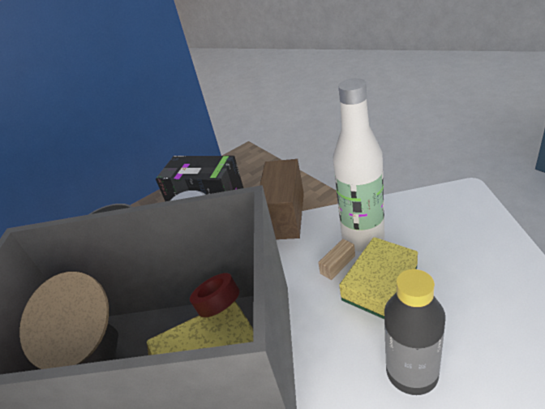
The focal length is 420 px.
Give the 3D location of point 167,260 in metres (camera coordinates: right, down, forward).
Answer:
(-0.127, 0.068, 0.510)

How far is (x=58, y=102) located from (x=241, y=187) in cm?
40.1

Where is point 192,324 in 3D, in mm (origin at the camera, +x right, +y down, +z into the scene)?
(-84, 125, 441)

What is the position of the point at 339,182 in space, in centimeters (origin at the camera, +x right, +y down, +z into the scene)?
(8.4, -2.7, 53.0)

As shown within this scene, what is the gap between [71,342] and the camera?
391mm

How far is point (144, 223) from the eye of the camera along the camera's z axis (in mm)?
473

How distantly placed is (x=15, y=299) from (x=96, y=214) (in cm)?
12.9

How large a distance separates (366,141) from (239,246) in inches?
7.52

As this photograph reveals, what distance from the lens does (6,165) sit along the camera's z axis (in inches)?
31.49

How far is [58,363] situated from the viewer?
386 mm

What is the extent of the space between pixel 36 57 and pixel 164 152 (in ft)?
1.061

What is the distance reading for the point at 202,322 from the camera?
44.4 cm

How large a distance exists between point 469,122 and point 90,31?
2.114 meters

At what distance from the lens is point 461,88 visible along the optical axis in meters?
2.656

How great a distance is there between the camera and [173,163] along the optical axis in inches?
28.44

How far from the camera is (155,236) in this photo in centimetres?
48.5

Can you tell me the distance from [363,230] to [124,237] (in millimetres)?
301

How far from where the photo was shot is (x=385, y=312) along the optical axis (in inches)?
15.21
